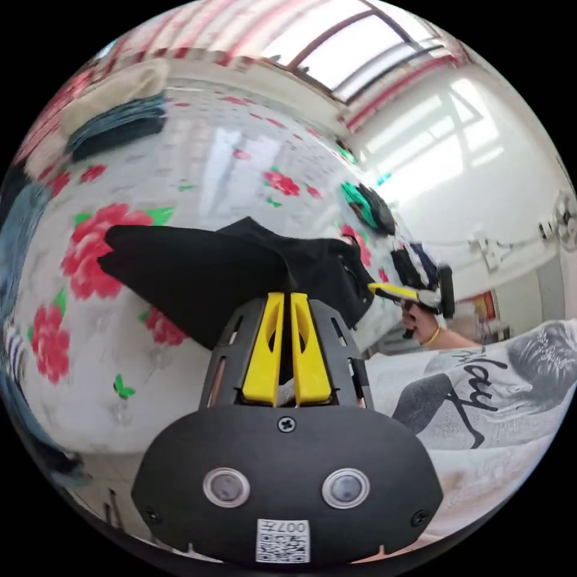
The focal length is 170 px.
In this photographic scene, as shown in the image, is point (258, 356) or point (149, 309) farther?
point (149, 309)

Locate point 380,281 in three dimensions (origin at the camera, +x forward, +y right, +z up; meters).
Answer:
(0.574, 0.332, 0.047)

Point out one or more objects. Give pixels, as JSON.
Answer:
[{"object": "shorts", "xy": [198, 270]}]

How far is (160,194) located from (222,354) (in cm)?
35.6

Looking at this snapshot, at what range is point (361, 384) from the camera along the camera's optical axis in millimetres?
64

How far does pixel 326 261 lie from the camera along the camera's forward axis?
0.387 m

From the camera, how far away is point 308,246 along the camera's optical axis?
1.209 feet

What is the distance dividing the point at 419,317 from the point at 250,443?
352mm

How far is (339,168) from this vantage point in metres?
0.868

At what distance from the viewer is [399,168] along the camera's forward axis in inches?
39.63

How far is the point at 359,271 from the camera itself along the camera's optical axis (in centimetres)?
42.9

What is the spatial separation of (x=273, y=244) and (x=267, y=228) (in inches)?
2.39

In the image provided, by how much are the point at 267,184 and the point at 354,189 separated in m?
0.476

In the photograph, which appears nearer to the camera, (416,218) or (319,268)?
(319,268)

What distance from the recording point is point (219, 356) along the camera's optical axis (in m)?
0.073

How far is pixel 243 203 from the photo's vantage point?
342 millimetres

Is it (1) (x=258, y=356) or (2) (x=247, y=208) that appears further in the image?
(2) (x=247, y=208)

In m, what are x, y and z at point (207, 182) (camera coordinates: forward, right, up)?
(0.306, -0.189, 0.253)
